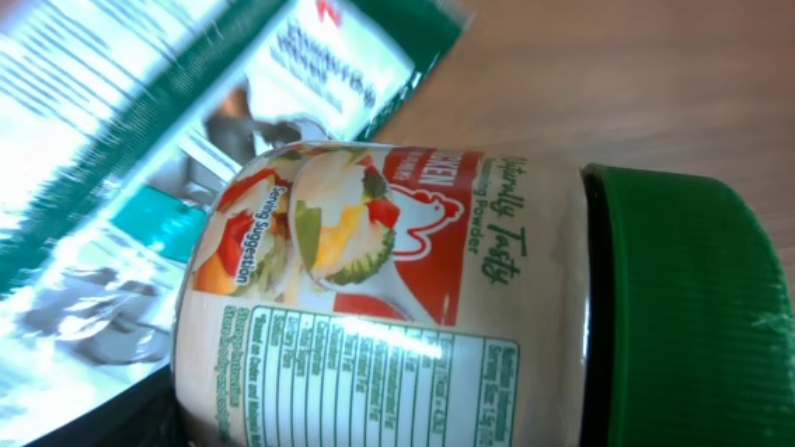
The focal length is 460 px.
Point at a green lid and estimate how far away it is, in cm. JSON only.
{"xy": [705, 386], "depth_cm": 6.0}
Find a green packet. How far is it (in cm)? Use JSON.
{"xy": [204, 53], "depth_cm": 19.4}
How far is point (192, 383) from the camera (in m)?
0.069
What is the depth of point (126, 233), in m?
0.186
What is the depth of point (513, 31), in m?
0.251
